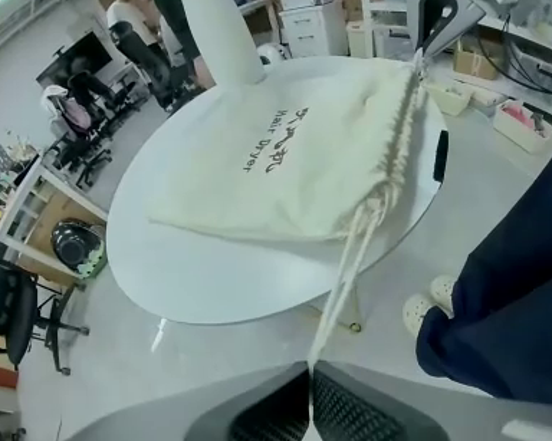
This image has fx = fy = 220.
Q: Which is farther away in this picture, the surface at (x=219, y=63) or the bag at (x=291, y=171)?
A. the bag at (x=291, y=171)
B. the surface at (x=219, y=63)
A: B
Q: Work out how far the surface at (x=450, y=305) is from the camera's viewpoint.
A. 56.0 cm
B. 96.0 cm
A: A
Q: Kindly provide the distance between the bag at (x=291, y=171) and the surface at (x=381, y=298).
A. 34.6 cm
B. 70.2 cm
A: B
Q: The surface at (x=291, y=322) is how far from the camera?
A. 107.3 cm
B. 72.9 cm
C. 49.6 cm
A: B
